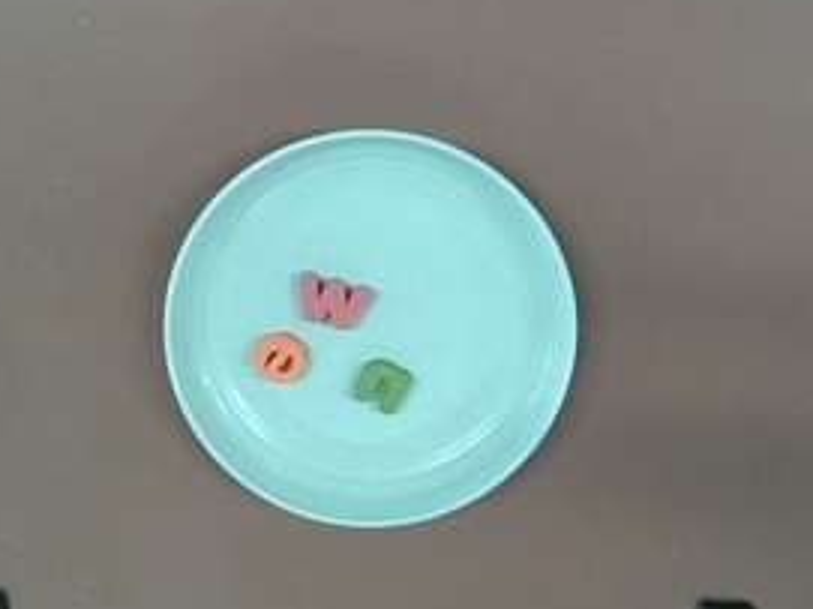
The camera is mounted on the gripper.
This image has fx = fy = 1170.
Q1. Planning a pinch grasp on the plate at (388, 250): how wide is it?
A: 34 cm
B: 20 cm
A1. B

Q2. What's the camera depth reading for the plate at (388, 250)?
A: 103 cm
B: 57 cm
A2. B

